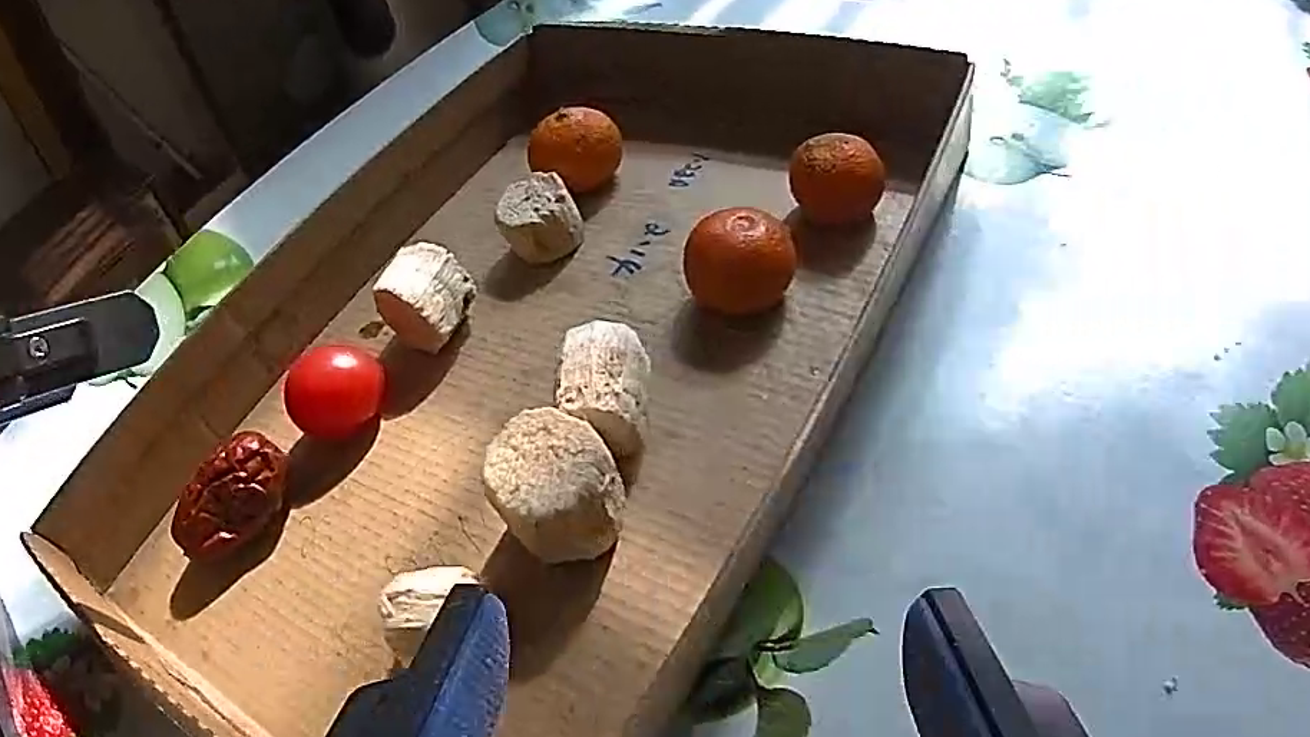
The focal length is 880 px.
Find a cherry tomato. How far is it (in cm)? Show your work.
Location: (336, 389)
Edge pixels: (334, 344), (334, 438)
Span in the image = 438 - 344 = 94 px
Real span: about 2.8 cm
Distance from the camera = focal length * real span / span in the image = 880 * 2.8 / 94 = 26.2 cm
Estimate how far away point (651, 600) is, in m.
0.206
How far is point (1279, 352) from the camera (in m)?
0.218
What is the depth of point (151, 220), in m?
1.057
